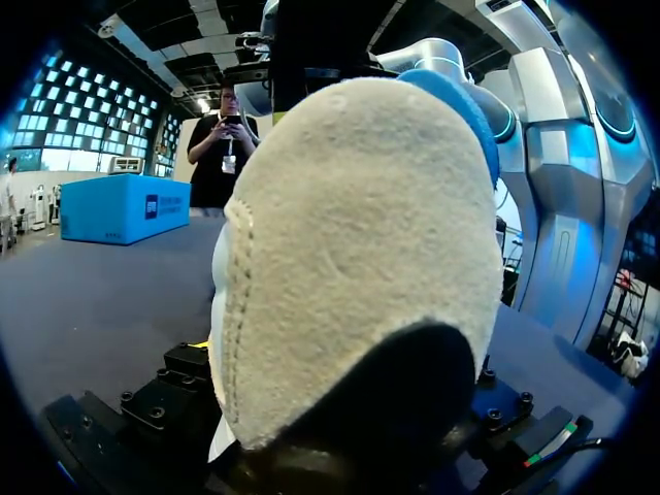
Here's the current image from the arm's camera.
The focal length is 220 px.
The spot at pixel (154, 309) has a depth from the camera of 14.2 centimetres.
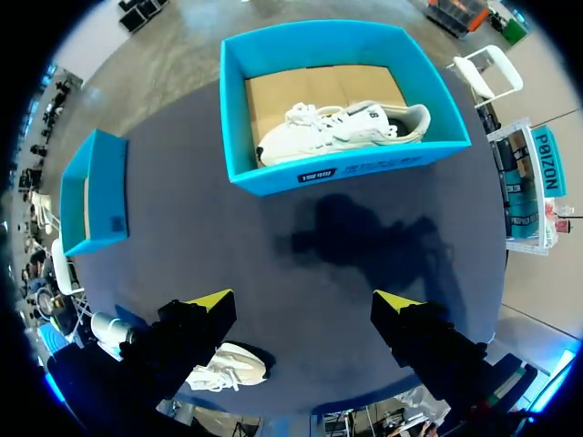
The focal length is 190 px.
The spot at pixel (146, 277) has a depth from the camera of 36.0 centimetres.
